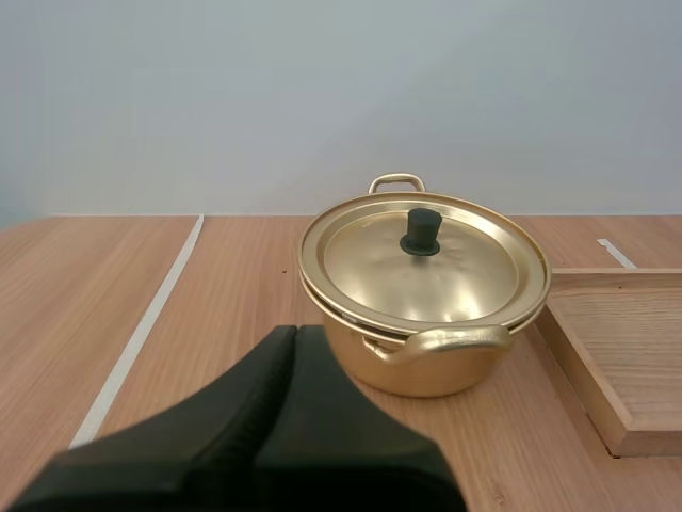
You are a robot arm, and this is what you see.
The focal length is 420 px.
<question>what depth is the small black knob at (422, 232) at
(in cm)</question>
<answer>It's 27.7 cm away.</answer>
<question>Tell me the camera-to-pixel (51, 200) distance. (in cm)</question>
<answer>About 48.1 cm.</answer>
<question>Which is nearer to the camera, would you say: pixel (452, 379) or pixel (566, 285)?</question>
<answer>Pixel (452, 379) is closest.</answer>
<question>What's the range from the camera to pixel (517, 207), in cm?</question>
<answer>About 50.3 cm from the camera.</answer>
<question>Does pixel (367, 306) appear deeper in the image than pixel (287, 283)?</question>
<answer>No</answer>
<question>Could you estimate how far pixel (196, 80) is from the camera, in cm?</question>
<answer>It's about 41.6 cm away.</answer>
